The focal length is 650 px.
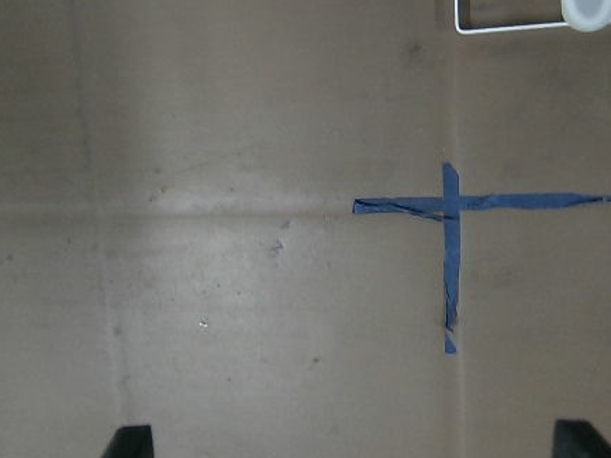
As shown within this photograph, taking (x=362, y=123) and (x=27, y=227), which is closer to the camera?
(x=362, y=123)

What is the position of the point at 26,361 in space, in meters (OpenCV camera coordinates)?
(-0.218, 0.103, 0.514)

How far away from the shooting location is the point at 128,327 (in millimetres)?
488

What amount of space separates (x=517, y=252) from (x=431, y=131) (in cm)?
9.4

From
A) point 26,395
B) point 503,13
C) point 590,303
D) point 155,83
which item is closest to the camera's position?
point 503,13

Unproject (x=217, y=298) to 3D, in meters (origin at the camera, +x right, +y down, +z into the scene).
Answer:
(-0.063, 0.049, 0.468)

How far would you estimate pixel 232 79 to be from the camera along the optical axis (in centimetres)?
43.2

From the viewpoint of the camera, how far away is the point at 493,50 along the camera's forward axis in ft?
1.293

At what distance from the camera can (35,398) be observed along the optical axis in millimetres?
519

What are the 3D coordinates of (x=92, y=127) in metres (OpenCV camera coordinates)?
(-0.151, -0.072, 0.460)

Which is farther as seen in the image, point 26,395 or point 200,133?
point 26,395

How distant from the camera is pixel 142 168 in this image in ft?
1.505

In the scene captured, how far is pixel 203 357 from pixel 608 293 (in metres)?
0.277

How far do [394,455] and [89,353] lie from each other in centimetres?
23.8

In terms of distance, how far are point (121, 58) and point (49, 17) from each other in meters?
0.060

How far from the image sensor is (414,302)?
1.438 feet

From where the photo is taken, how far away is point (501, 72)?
15.59 inches

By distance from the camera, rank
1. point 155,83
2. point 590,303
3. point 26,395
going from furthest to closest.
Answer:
point 26,395 → point 155,83 → point 590,303

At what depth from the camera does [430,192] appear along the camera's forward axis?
1.380 feet

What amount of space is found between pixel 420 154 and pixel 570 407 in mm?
192

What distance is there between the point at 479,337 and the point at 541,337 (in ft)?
0.126

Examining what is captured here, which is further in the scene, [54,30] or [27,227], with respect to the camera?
[27,227]

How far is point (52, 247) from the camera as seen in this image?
0.487 m
